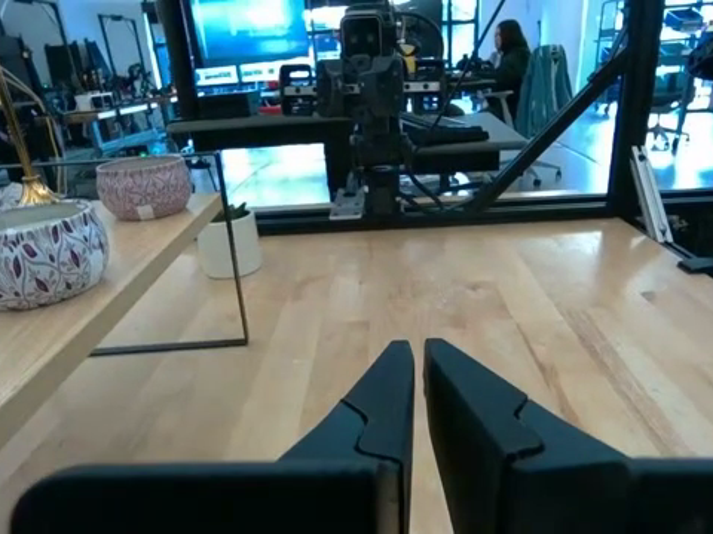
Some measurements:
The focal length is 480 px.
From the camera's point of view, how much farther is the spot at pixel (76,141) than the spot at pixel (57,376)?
414.9cm

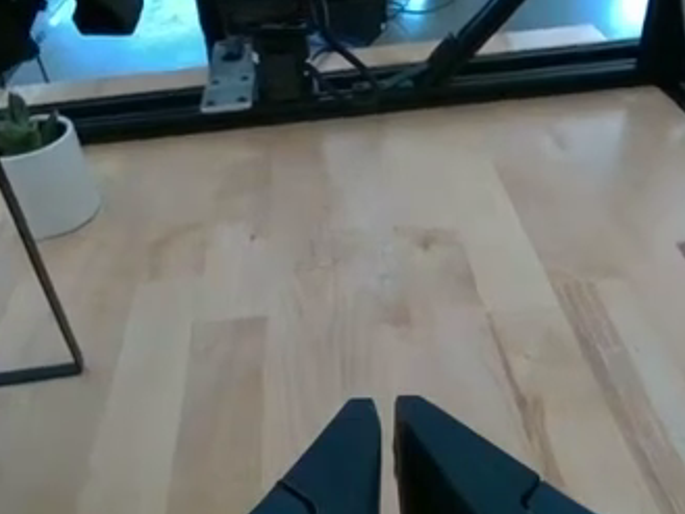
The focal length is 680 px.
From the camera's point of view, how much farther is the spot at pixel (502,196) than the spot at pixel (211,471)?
19.0cm

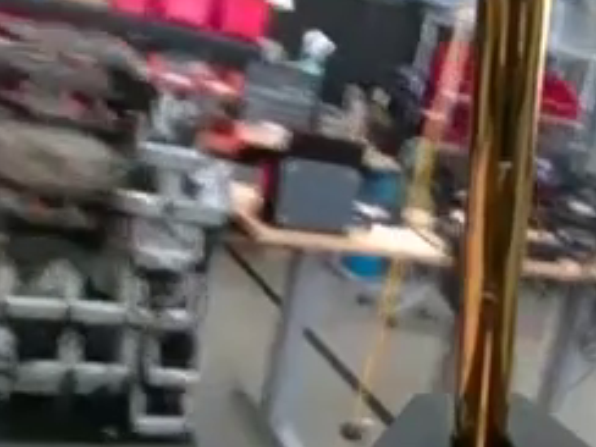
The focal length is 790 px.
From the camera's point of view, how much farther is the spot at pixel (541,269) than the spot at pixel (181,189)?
33.7cm

